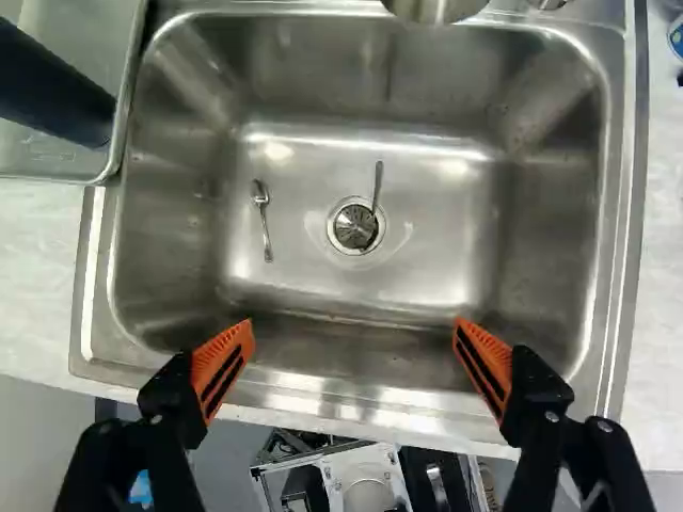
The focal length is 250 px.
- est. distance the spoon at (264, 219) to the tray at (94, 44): 0.30 m
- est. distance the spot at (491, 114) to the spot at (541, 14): 0.13 m
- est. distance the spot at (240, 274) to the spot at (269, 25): 0.37 m
